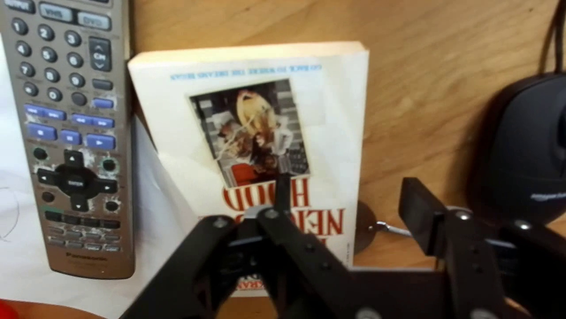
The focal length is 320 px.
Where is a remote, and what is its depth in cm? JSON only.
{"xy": [65, 36], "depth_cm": 13.3}
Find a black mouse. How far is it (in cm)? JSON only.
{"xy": [515, 189], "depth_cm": 17.7}
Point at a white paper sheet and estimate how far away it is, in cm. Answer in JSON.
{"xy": [30, 284], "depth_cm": 25.2}
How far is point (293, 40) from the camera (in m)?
0.154
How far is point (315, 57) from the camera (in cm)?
14.0
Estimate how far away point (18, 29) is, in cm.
13.2
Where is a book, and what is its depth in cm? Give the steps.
Position in the image: (254, 109)
Endpoints: (152, 138), (361, 154)
Apparent size = sqrt((361 - 152)^2 + (154 - 138)^2) = 210 px
Physical size ≈ 10.6 cm
Distance from the camera = focal length * physical size / apparent size = 320 * 10.6 / 210 = 16.2 cm
